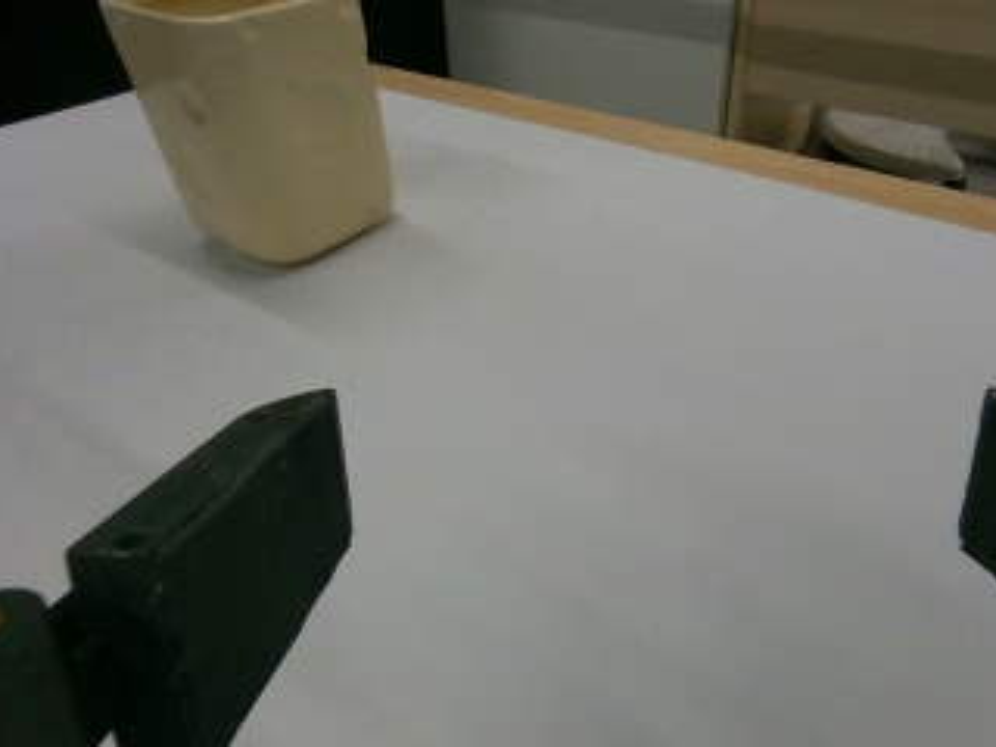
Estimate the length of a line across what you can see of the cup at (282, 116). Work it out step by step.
Actual size ≈ 9.8 cm
Edges: (156, 140), (376, 100)
Apparent size = √((376 - 156)² + (140 - 100)²) = 224 px
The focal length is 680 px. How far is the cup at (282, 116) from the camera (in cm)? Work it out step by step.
Depth = focal length · actual size / apparent size = 680 · 9.8 / 224 = 29.8 cm
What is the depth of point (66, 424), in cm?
23.8
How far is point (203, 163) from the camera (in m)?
0.29
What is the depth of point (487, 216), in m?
0.36
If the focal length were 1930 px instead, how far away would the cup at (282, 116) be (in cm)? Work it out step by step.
Depth = focal length · actual size / apparent size = 1930 · 9.8 / 224 = 84.4 cm
